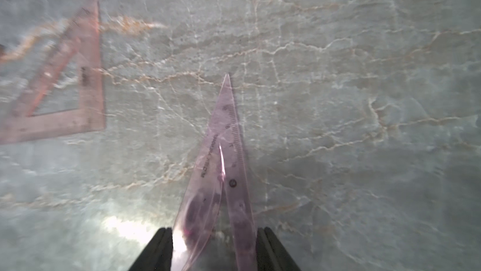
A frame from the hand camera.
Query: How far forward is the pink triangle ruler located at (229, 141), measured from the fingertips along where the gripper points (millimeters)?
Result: 36 millimetres
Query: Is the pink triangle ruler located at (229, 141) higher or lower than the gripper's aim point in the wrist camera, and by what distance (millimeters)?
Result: up 32 millimetres
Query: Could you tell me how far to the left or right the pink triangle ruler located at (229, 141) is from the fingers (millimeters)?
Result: right 10 millimetres
